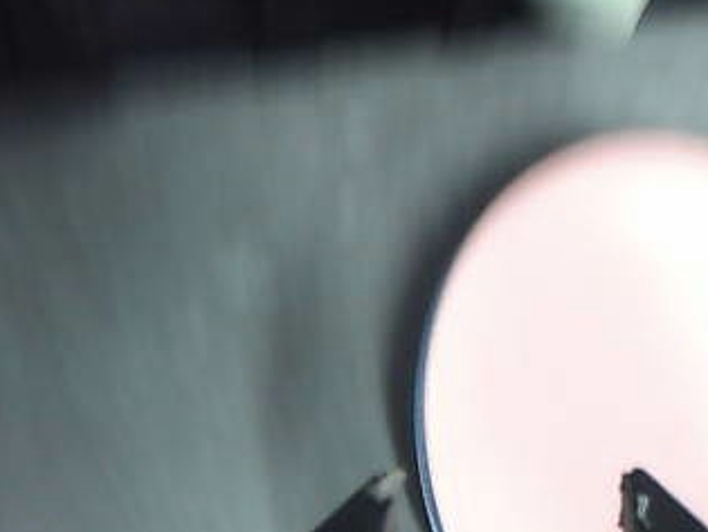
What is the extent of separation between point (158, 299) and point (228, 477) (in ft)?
0.193

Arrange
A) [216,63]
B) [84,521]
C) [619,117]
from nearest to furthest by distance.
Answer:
[84,521] < [216,63] < [619,117]

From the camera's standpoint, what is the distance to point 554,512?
33.4cm

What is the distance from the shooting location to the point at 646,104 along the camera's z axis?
40.2cm

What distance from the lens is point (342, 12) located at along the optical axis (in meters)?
0.351

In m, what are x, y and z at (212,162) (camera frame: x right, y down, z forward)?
(-0.046, -0.034, 0.346)

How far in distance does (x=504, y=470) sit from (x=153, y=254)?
0.432 ft

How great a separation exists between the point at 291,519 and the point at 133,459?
0.162 feet

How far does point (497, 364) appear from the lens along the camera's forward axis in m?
0.344

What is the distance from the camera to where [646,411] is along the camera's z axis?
1.163ft

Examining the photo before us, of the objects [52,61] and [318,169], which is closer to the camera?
[52,61]

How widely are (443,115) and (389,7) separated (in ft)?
0.145

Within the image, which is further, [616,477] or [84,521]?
[616,477]

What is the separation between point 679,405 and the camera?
359mm

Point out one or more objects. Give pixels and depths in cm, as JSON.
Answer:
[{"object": "pink plate", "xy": [700, 416], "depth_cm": 35.9}]

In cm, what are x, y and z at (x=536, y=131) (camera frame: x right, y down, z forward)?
(6.9, -5.2, 38.4)

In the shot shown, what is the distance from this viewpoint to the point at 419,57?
38.0cm

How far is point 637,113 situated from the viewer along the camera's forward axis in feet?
1.309
